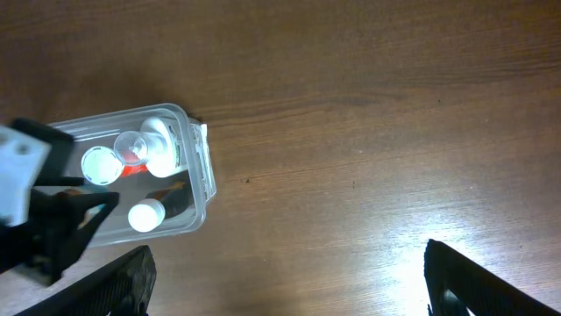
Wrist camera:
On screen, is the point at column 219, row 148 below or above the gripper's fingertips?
Above.

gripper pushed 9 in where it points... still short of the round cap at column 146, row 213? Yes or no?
No.

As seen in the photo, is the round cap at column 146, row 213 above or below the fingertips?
Above.

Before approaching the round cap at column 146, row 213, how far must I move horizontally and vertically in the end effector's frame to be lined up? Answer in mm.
Left: 129 mm and down: 94 mm.

